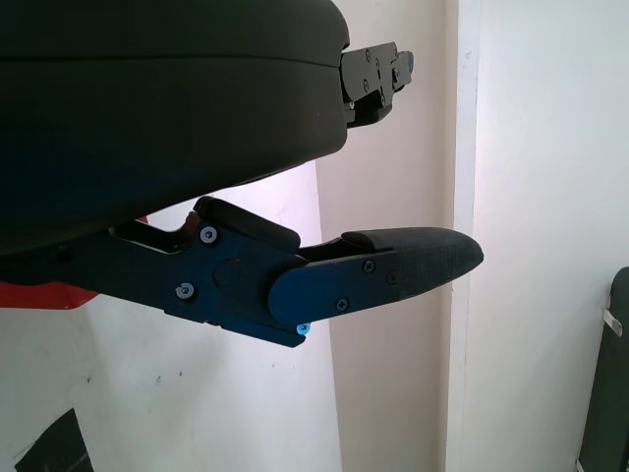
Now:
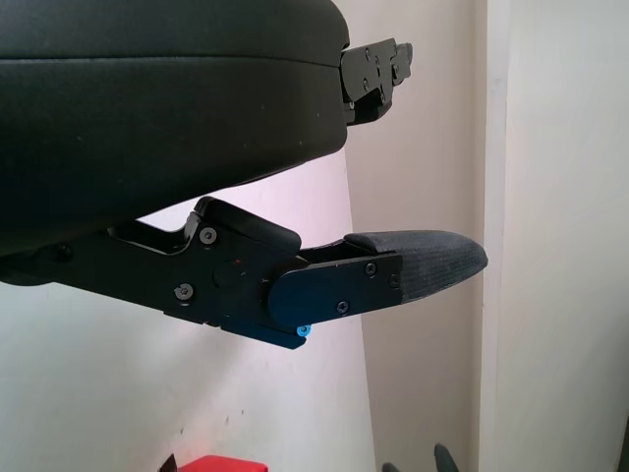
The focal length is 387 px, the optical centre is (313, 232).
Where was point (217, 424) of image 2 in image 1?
[145, 379]
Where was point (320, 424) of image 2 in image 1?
[280, 402]
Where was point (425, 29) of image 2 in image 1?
out of view
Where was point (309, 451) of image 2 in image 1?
[265, 431]
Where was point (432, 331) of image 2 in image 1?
[403, 310]
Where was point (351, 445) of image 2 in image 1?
[313, 431]
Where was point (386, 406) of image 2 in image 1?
[352, 392]
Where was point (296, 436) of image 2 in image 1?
[250, 411]
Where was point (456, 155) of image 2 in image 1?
[433, 119]
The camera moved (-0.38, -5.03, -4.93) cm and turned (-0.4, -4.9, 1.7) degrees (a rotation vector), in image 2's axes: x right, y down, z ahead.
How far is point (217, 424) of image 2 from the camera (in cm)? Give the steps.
In image 1: (145, 379)
Lens distortion: small
Corrected for the turn = (145, 379) rotated by (0.4, 4.9, -1.7) degrees = (188, 376)
Shift in y = 376 - 424 = -48 px
Pixels from centre = 376 - 232 = 144 px
Depth = (focal length * move down - pixels from centre * move ahead) / shift = (387 * (-5.03) - 144 * (-4.93)) / (-48) = (-1946.61 - (-709.92)) / (-48) = -1236.69 / (-48) = 25.8 cm
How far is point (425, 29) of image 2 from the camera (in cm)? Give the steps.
In image 1: out of view, so can't triangulate
Estimated depth ≈ 51.4 cm
